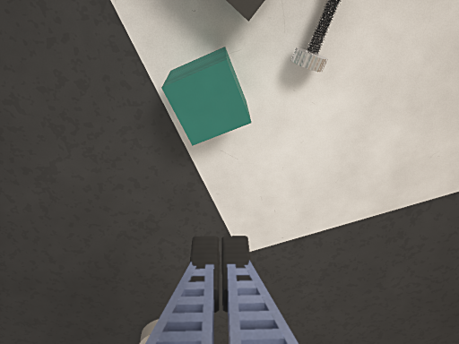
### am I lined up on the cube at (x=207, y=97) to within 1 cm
No

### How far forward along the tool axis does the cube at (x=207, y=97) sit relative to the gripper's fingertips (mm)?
Close to 108 mm.

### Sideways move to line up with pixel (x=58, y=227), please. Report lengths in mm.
Approximately 165 mm to the left.

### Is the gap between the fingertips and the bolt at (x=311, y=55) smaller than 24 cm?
Yes

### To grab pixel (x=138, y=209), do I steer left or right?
Looks like left.

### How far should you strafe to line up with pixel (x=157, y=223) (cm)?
Something like 6.5 cm to the left.

